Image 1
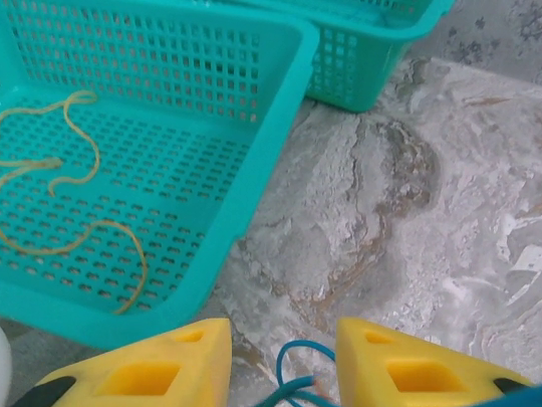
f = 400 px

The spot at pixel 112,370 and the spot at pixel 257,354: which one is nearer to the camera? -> the spot at pixel 112,370
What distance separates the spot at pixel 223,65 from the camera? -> 33.0 centimeters
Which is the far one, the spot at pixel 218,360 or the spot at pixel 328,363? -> the spot at pixel 328,363
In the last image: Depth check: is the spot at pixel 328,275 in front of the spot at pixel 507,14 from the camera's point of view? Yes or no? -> yes
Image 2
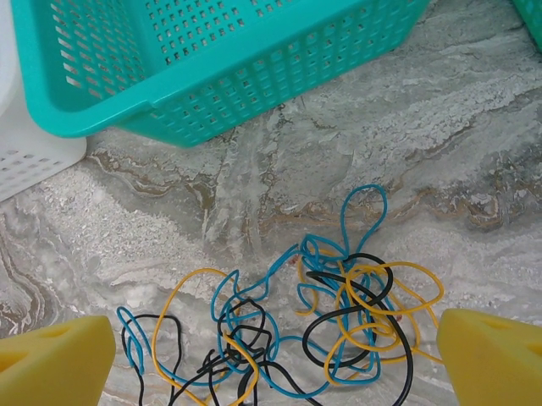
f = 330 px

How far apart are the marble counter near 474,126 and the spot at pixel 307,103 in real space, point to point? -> 11.5 centimeters
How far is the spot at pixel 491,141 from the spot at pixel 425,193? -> 5.5 centimeters
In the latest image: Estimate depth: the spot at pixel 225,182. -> 24.7 centimeters
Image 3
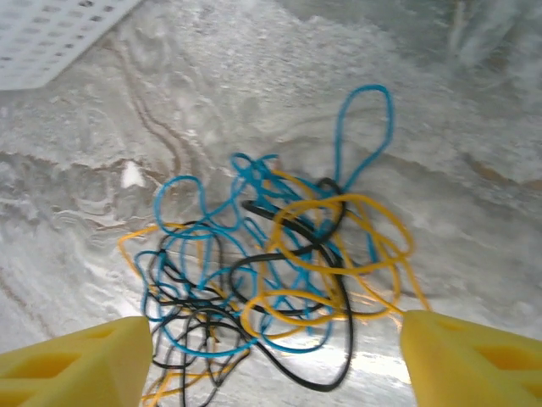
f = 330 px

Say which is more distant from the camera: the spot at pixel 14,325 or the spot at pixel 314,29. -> the spot at pixel 14,325
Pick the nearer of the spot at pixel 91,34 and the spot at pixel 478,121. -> the spot at pixel 478,121
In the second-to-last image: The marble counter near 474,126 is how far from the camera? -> 21.7 centimeters
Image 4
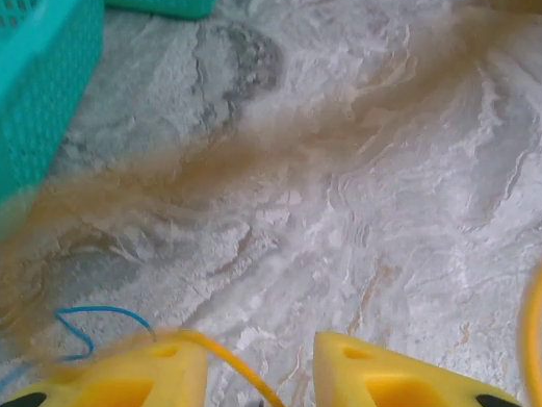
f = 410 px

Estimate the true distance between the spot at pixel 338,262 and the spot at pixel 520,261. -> 10.8 centimeters
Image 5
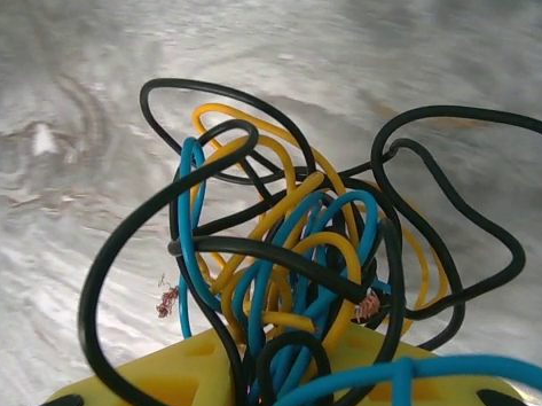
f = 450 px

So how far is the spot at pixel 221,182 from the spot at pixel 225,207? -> 1.1 centimeters
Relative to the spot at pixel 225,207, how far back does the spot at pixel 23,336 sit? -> 9.9 centimeters
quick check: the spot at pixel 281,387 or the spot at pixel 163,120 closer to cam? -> the spot at pixel 281,387
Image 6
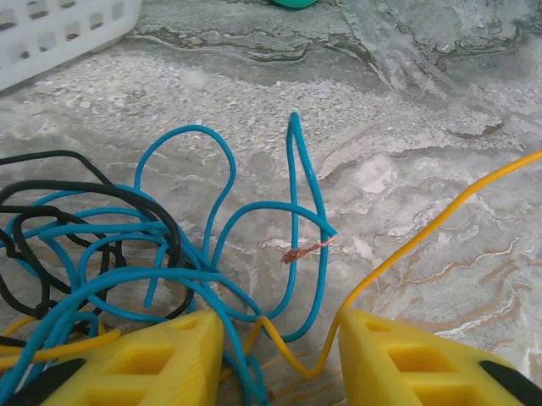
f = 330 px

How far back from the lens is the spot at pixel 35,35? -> 11.4 centimeters
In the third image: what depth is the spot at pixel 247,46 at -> 16.8 centimeters
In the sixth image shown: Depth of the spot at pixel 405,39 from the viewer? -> 20.4 centimeters
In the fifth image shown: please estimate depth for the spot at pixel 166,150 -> 19.3 centimeters
